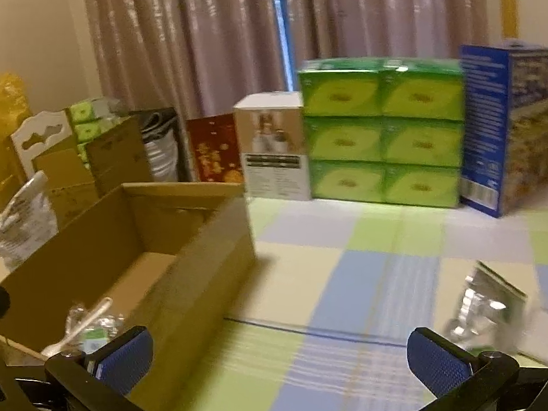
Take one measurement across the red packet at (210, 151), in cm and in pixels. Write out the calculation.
Physical span ≈ 9.0 cm
Endpoints: (192, 155), (238, 147)
Apparent span = √((238 − 192)² + (155 − 147)²) = 47 px
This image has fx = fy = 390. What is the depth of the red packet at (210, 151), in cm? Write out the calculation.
Distance = focal length × physical span / apparent span = 390 × 9.0 / 47 = 74.7 cm
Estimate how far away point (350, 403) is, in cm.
34.4
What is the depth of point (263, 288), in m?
0.515
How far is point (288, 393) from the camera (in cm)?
36.6
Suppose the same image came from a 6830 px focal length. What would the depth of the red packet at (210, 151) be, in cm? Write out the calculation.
Distance = focal length × physical span / apparent span = 6830 × 9.0 / 47 = 1307.9 cm
